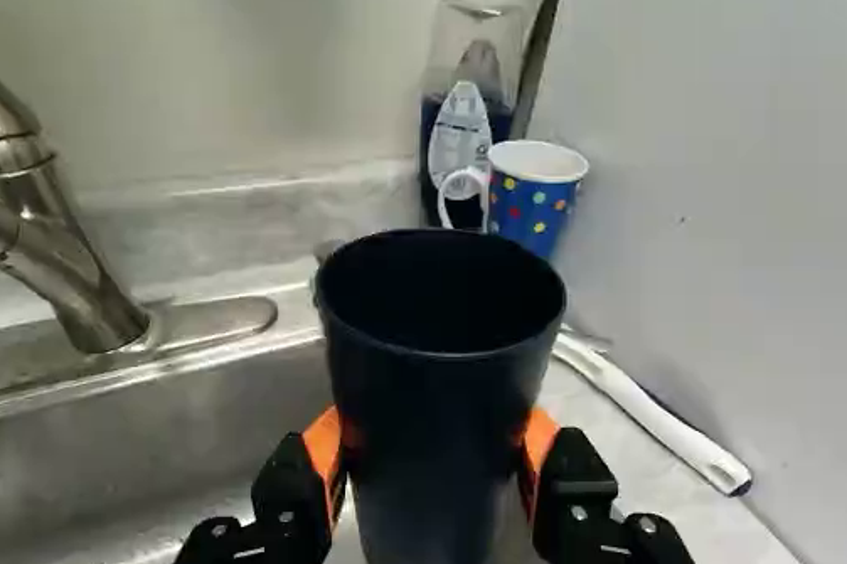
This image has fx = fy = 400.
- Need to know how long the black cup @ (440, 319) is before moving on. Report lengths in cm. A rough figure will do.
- That's around 14 centimeters.
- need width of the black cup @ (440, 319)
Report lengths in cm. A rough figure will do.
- 7 centimeters wide.
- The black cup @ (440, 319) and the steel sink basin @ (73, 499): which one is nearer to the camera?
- Looks like the black cup.
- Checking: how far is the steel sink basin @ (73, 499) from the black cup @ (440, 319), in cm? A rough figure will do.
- Roughly 39 centimeters in a straight line.
